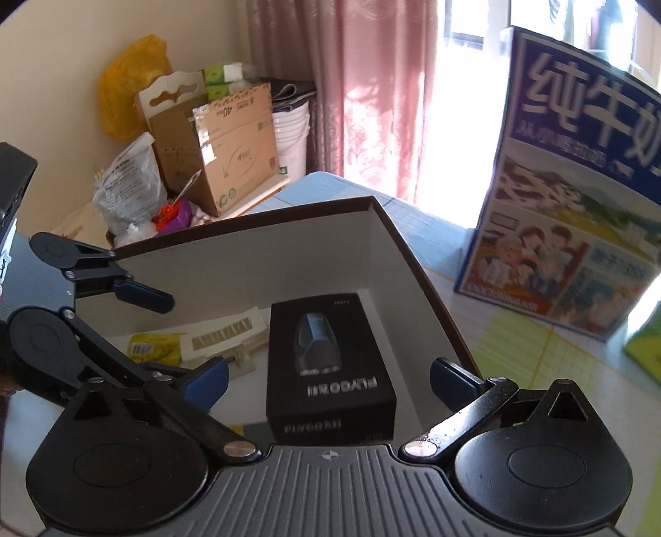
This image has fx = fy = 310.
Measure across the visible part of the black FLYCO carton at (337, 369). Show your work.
Actual size ≈ 7.8 cm
Endpoints: (268, 372), (385, 367)
Size in pixels = √((385 - 268)² + (372 - 367)²) = 117 px
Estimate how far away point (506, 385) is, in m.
0.080
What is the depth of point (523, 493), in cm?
3.8
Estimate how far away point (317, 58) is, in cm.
108.3
